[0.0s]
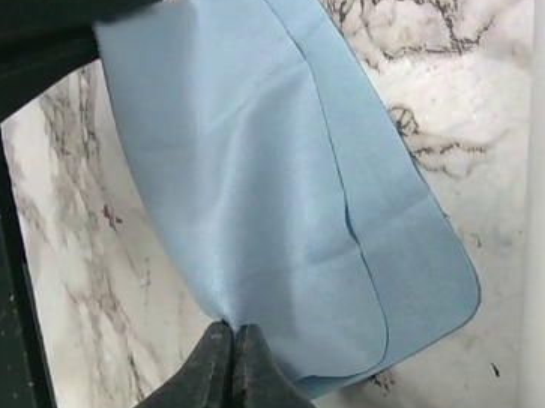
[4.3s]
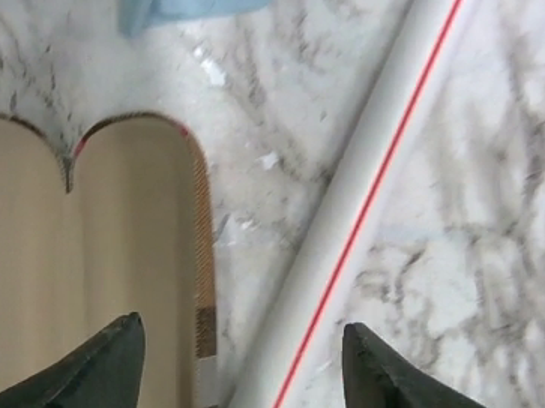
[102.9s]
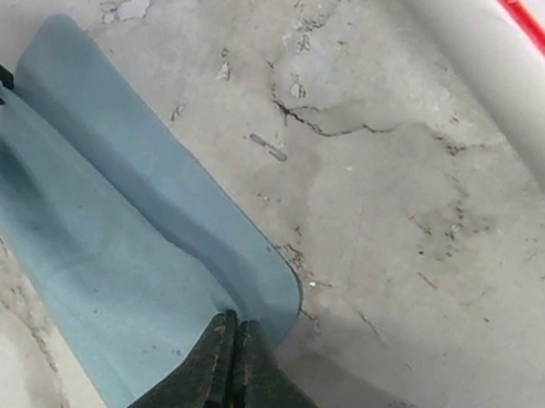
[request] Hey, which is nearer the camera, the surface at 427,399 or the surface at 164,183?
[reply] the surface at 427,399
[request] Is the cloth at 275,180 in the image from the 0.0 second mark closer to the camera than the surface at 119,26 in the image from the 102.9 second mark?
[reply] yep
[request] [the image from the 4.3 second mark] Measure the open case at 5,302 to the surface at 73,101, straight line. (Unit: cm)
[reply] 8.2 centimetres
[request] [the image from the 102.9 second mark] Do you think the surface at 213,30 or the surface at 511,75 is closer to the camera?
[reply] the surface at 511,75
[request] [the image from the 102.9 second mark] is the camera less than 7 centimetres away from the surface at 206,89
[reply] nope
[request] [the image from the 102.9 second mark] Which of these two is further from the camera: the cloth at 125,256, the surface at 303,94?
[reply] the cloth at 125,256
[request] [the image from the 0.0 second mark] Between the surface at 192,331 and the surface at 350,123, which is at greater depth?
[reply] the surface at 192,331
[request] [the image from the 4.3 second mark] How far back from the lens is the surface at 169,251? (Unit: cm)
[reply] 20.4 centimetres
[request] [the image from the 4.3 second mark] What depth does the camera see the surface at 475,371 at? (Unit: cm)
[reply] 26.5 centimetres
